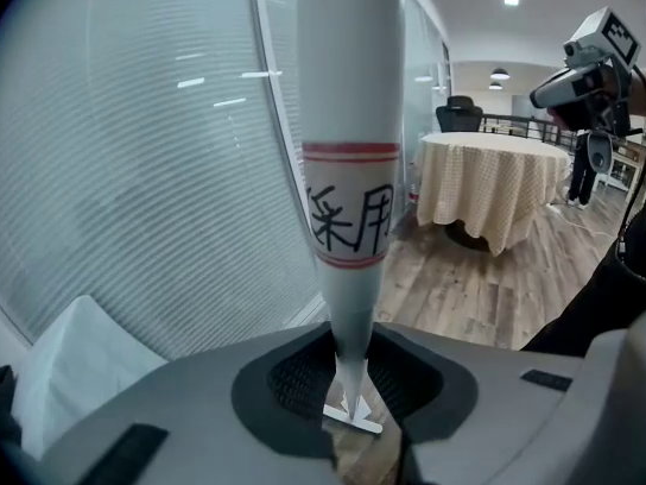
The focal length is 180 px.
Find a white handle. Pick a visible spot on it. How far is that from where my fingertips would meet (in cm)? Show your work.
Where the fingertips would meet: at (362, 317), depth ≈ 11.0 cm
White handle: at (348, 172), depth ≈ 4.6 cm
Forward = object depth - fingertip depth = 4.6 - 11.0 = -6.4 cm
Right of the fingertips ≈ -0.8 cm
Down from the fingertips ≈ -7.0 cm
Total distance = √(forward² + right² + down²) = √((-6.4)² + (-0.8)² + (-7.0)²) = 9.5 cm
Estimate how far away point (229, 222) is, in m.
0.52
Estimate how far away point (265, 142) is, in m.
0.55
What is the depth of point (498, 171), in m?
0.69
